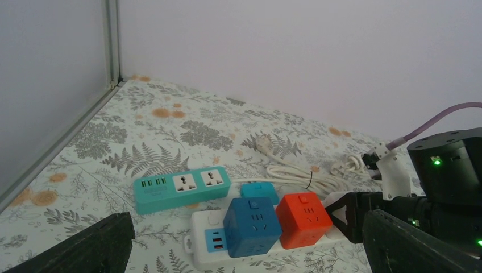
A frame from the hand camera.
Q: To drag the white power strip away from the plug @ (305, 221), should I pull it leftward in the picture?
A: yes
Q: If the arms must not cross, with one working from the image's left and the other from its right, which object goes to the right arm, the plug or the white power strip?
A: the plug
